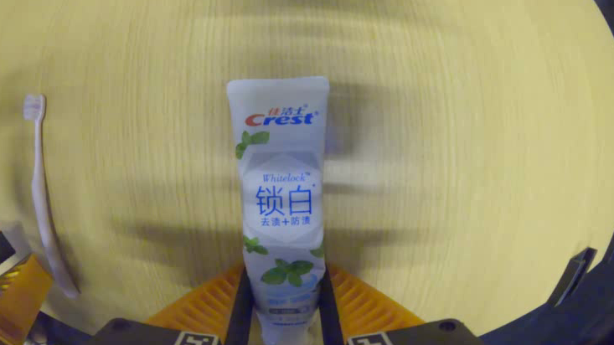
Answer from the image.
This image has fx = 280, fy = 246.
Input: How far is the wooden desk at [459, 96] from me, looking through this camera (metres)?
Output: 0.133 m
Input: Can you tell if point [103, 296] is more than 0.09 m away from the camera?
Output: yes
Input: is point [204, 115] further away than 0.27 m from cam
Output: no
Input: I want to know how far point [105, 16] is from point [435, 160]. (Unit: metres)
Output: 0.221 m
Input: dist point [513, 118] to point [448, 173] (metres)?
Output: 0.067 m
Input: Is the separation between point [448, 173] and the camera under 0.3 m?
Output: yes
